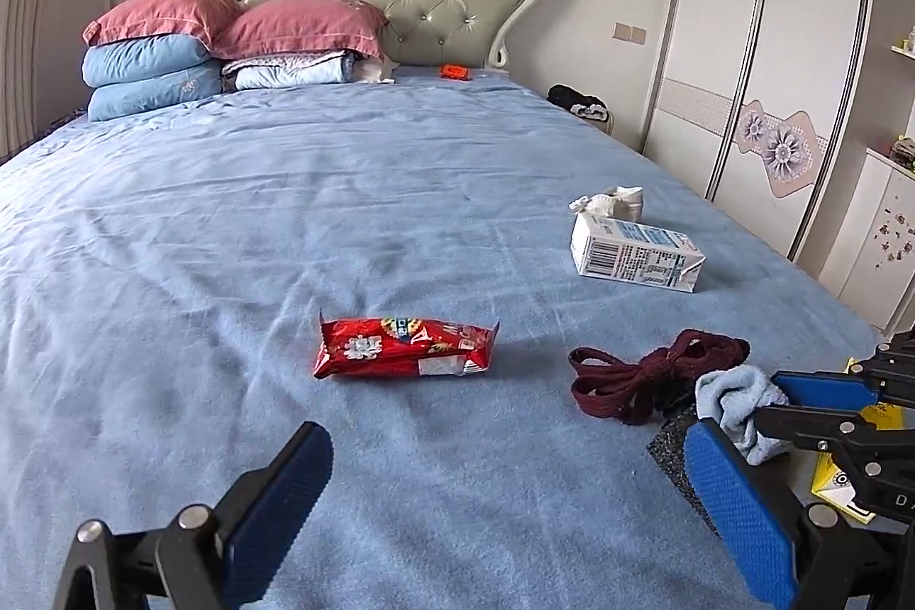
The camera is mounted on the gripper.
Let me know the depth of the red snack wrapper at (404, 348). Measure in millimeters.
~229 millimeters
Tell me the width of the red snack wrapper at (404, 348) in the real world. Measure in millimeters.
~33 millimeters
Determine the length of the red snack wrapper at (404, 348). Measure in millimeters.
~95 millimeters
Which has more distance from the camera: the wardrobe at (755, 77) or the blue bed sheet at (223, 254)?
The wardrobe
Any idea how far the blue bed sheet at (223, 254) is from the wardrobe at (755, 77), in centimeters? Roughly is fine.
~200 centimeters
